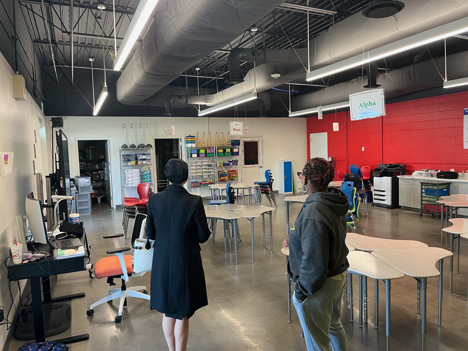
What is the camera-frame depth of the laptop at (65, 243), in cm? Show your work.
Edges: (53, 245), (81, 242)
Actual size across the view ≈ 28.4 cm
Apparent size = √((81 − 53)² + (245 − 242)²) = 28 px
Focal length ≈ 330 px
Depth = focal length × actual size ÷ apparent size = 330 × 28.4 ÷ 28 = 334.7 cm
